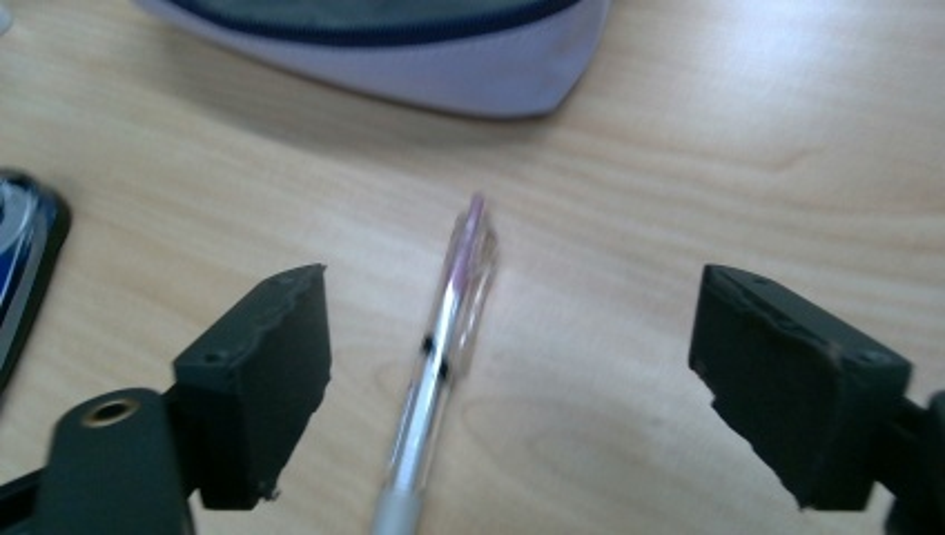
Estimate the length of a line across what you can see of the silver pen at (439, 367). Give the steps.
Actual span ≈ 1.4 cm
Opposite edges: (418, 362), (461, 374)
Span in pixels = √((461 − 418)² + (374 − 362)²) = 45 px
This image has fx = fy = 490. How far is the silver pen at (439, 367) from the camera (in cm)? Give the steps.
Distance = focal length × actual span ÷ span in pixels = 490 × 1.4 ÷ 45 = 15.2 cm
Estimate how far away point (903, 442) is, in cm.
6.1
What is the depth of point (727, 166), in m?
0.169
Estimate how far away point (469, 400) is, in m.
0.144
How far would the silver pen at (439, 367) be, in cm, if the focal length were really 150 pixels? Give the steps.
Distance = focal length × actual span ÷ span in pixels = 150 × 1.4 ÷ 45 = 4.7 cm
